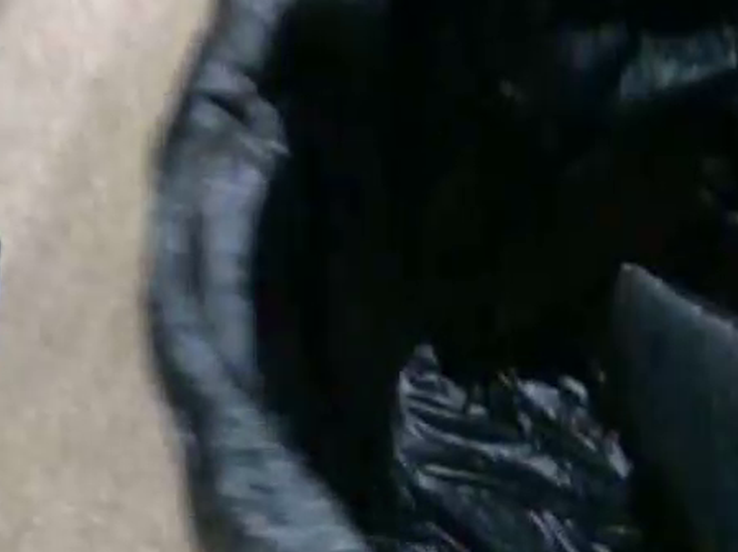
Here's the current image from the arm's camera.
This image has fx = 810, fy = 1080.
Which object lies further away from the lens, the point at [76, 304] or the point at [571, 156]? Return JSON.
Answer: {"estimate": "point at [76, 304]"}
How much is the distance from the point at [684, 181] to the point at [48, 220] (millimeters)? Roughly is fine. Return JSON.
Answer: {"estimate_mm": 327}
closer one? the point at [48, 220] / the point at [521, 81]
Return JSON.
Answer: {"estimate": "point at [521, 81]"}
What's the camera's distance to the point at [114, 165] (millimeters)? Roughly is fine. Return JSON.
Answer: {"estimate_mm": 463}
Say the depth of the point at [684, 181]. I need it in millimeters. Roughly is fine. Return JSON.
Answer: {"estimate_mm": 298}
